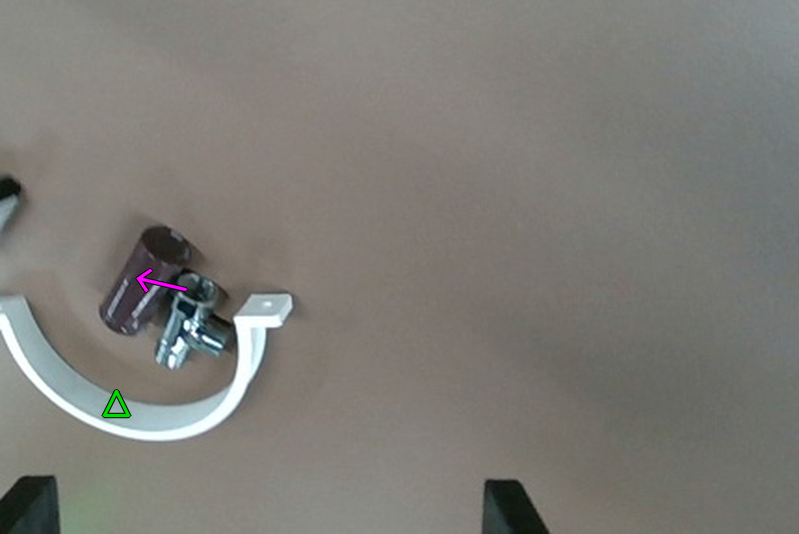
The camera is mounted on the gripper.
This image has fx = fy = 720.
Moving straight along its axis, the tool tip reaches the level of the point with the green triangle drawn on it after 292 millimetres.
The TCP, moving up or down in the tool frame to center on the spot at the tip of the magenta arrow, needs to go 25 millimetres up.
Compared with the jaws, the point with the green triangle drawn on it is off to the left.
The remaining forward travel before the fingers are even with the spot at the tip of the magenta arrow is 227 millimetres.
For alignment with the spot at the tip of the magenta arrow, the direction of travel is left.
